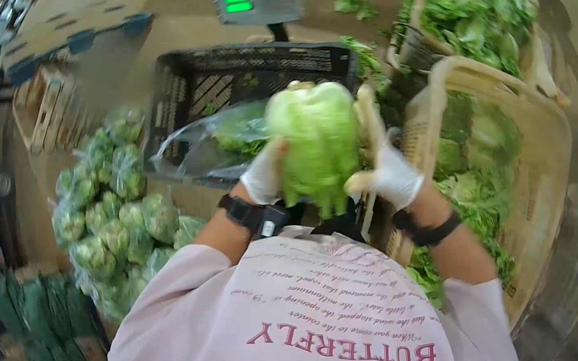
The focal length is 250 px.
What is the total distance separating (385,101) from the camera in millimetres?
1138

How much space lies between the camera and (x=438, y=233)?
0.944ft

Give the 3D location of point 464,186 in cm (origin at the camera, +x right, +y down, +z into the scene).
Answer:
(43.7, 0.8, 50.8)

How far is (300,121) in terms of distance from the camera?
0.29m

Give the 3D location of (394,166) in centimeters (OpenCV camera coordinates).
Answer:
(13.6, -2.0, 30.0)

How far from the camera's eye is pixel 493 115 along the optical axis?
0.47 meters

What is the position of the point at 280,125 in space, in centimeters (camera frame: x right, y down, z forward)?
(-1.0, -6.6, 29.6)

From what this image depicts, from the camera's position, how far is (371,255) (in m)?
0.29

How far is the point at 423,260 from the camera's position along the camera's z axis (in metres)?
0.50

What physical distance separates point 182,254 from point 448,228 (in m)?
0.38

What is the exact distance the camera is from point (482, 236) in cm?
45.0

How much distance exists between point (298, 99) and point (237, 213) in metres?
0.19

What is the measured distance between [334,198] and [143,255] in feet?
4.63

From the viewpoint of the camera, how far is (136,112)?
140.1 cm

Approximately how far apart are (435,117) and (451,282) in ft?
0.95

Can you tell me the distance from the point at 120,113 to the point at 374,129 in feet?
5.50

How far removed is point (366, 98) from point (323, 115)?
6.8 centimetres

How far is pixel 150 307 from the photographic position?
202 mm
